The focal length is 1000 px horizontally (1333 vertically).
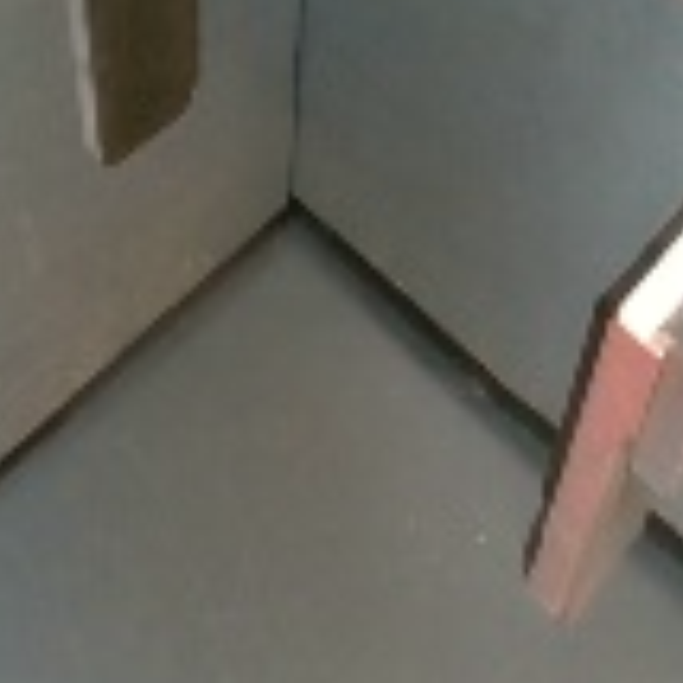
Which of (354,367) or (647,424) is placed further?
(354,367)

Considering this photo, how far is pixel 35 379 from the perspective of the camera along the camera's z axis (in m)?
0.350

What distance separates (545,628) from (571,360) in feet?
0.240

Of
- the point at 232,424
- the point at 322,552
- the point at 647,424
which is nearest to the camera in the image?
the point at 647,424

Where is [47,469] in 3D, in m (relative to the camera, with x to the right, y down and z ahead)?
(-0.104, 0.034, 0.347)

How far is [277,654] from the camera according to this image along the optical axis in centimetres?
31.4

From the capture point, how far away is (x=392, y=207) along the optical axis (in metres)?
0.396

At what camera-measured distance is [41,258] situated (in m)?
0.352

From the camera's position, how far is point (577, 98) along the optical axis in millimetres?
361

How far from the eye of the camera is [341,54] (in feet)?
1.343

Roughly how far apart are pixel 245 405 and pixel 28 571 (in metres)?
0.091

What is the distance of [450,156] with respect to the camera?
1.261ft

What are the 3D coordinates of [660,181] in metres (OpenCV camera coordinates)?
(0.105, -0.039, 0.346)

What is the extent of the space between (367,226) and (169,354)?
0.087 m

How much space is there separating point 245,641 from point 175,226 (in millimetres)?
129

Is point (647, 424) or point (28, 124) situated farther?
point (28, 124)

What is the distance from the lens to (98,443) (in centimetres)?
35.5

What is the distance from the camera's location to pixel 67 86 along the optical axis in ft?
1.178

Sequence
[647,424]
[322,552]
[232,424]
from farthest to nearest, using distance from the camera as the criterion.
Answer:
1. [232,424]
2. [322,552]
3. [647,424]

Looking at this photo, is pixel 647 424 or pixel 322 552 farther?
pixel 322 552

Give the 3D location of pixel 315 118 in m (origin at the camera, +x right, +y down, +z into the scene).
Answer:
(-0.011, -0.067, 0.415)

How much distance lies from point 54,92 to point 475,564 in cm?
19.2

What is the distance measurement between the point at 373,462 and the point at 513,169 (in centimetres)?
9.4
